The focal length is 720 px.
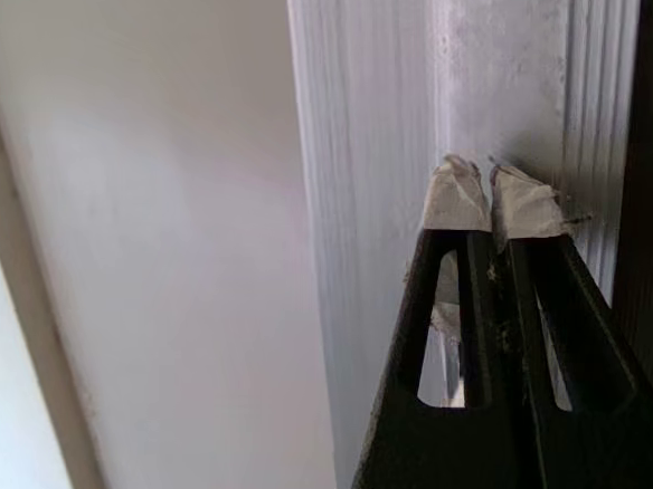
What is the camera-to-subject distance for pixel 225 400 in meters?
0.65

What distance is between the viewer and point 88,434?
2.999 feet

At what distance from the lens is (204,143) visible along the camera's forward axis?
1.697 feet

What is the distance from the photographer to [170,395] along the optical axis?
0.71 meters

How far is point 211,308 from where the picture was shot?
0.60 metres

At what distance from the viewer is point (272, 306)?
547 mm

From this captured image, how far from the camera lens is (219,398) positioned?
0.66m

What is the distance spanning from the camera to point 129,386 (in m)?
0.77
